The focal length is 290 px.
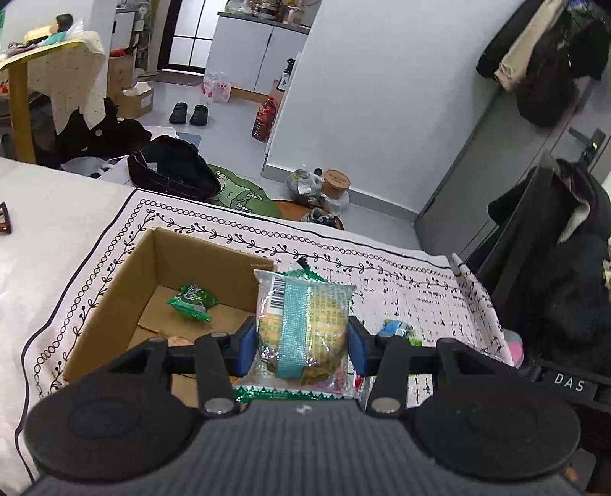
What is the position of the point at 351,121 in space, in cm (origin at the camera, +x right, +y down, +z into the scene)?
(22.8, -62.4, 121.4)

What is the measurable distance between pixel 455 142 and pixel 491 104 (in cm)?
30.0

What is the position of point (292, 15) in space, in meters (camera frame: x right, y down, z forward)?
(-0.080, -1.921, 1.678)

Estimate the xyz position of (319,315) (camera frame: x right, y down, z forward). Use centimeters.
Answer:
(0.8, 2.9, 13.4)

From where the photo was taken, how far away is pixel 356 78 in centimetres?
106.1

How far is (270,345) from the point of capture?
12.6 cm

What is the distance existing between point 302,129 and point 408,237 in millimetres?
793

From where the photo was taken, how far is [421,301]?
1.496ft

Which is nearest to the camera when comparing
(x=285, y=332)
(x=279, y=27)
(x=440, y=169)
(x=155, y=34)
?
(x=285, y=332)

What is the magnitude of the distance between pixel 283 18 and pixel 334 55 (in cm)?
135.5

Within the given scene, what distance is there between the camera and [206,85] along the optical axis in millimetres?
1951

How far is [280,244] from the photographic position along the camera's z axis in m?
0.458

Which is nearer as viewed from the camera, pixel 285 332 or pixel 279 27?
pixel 285 332

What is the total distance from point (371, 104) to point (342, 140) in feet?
0.758

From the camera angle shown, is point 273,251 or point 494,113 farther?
point 494,113

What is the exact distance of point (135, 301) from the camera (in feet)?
0.915

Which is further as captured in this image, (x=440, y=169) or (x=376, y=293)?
(x=440, y=169)

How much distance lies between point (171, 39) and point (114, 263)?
3.025m

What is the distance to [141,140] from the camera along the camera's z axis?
46.66 inches

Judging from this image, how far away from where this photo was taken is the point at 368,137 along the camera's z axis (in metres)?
1.265

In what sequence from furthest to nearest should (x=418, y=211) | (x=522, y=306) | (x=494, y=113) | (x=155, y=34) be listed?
(x=155, y=34) → (x=418, y=211) → (x=494, y=113) → (x=522, y=306)

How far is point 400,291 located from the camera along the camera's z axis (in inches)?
17.71

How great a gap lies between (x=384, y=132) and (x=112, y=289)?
1.314 metres
